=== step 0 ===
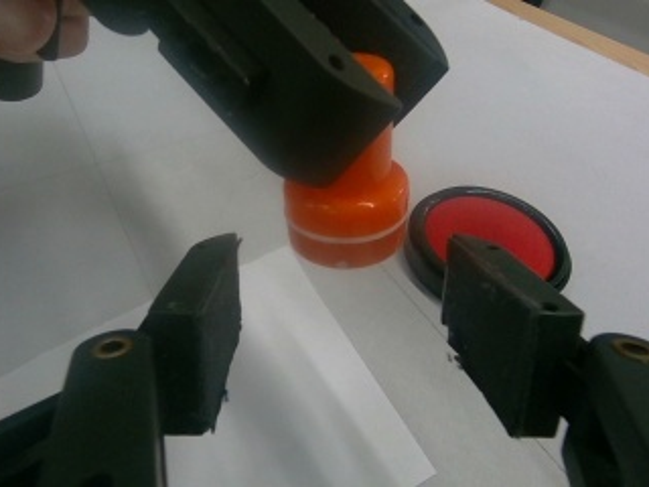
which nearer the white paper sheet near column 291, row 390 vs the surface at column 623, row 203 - The white paper sheet near column 291, row 390
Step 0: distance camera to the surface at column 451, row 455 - 14 centimeters
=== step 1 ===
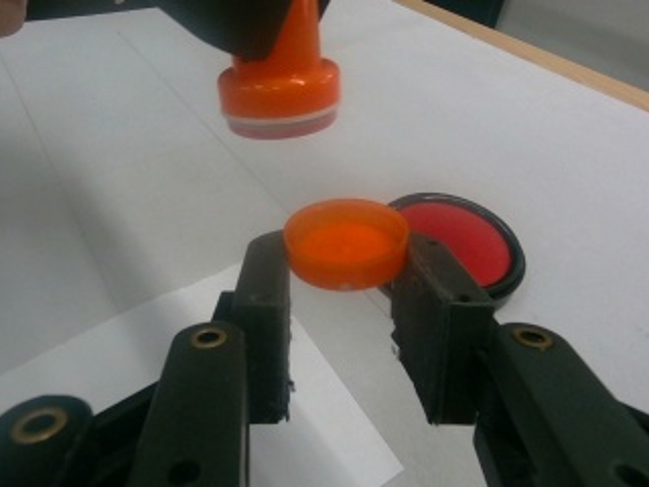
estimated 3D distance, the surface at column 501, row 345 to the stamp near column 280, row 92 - 6 centimeters
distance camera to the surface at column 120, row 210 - 21 centimeters
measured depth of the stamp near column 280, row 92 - 8 centimeters
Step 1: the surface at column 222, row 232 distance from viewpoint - 21 centimeters
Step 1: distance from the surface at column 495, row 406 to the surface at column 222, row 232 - 16 centimeters
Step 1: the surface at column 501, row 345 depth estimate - 7 centimeters
